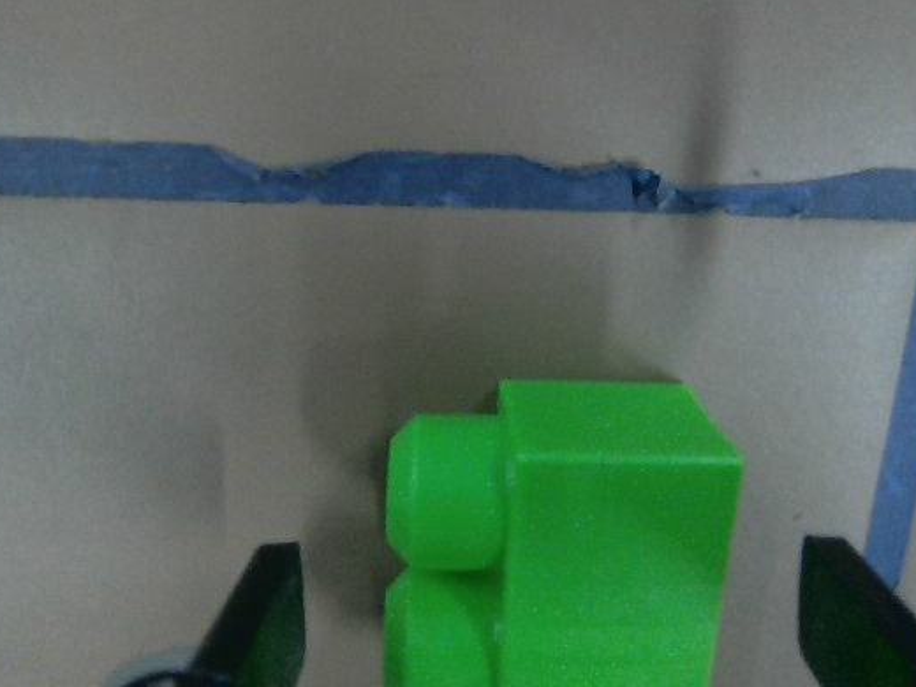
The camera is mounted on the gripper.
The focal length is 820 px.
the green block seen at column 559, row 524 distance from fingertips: 0.034 metres
